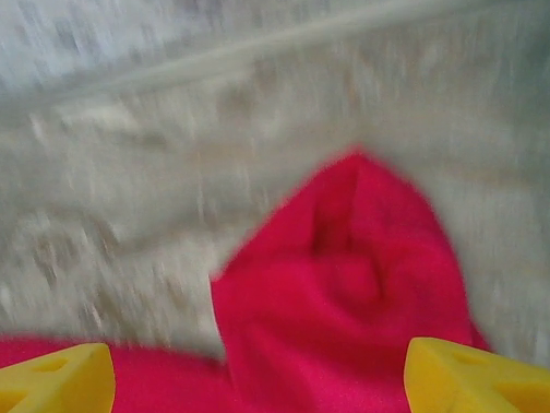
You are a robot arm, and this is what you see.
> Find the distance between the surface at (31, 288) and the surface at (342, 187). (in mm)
286 mm
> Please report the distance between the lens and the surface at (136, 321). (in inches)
12.8 in
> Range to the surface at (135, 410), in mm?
311 mm
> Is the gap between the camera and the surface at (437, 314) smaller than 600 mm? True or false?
true
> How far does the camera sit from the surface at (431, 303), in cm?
24.7 cm
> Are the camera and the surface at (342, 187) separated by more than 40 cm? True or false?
false
